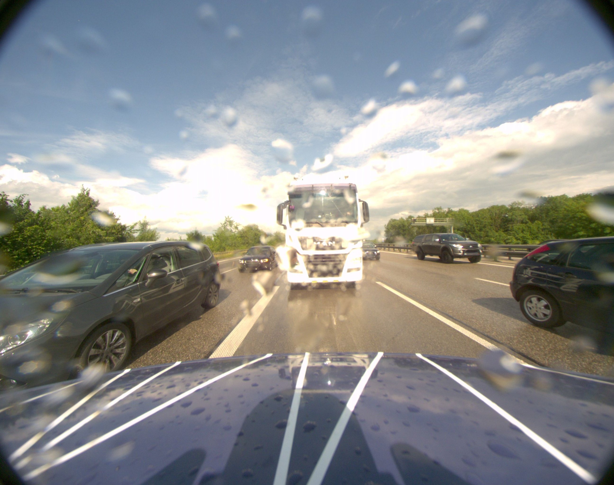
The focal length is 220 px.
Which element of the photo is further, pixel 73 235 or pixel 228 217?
pixel 228 217

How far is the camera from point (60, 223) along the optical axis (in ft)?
47.7

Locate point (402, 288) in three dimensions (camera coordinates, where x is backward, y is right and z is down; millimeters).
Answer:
(-7282, 3197, 1474)

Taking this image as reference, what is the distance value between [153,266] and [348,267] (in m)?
5.29

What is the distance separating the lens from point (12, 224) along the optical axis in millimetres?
10094

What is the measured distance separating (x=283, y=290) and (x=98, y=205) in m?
20.1

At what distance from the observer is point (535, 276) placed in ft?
11.7

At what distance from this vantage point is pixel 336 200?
700 cm

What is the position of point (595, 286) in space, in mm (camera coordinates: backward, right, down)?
(-2918, 3888, 559)

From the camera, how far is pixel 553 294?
10.8ft

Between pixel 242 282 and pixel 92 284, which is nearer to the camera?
pixel 92 284

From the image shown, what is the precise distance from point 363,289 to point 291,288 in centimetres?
257

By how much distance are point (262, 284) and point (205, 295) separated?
12.7 ft

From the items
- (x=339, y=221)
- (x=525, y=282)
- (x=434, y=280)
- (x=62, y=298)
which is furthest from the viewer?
(x=434, y=280)

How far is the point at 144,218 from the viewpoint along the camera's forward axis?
20970mm

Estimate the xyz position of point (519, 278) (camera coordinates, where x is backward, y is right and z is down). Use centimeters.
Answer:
(-377, 370, 59)

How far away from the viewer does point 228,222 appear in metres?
53.7

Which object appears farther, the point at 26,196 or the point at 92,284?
the point at 26,196

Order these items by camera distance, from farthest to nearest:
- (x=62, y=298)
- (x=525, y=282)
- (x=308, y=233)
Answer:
(x=308, y=233) > (x=525, y=282) > (x=62, y=298)

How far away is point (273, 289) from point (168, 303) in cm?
441

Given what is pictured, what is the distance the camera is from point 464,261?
1316 centimetres

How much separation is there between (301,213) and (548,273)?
6.35 m

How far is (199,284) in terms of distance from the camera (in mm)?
4589
